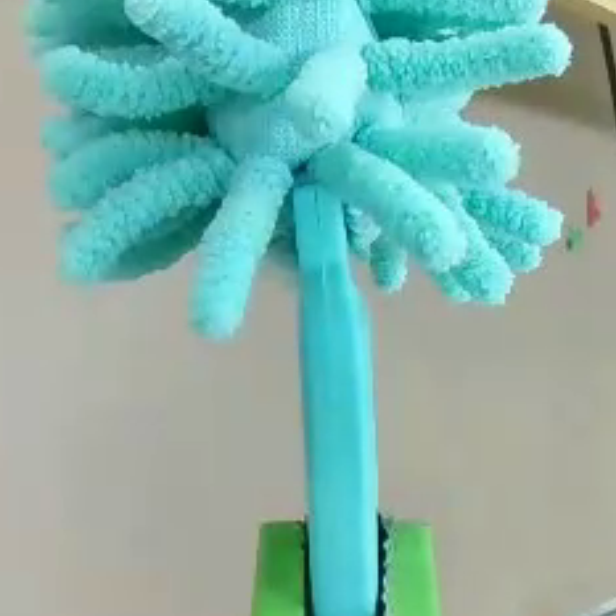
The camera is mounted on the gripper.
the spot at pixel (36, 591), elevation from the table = 0.0 inches.
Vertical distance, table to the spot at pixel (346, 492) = 12.1 inches.
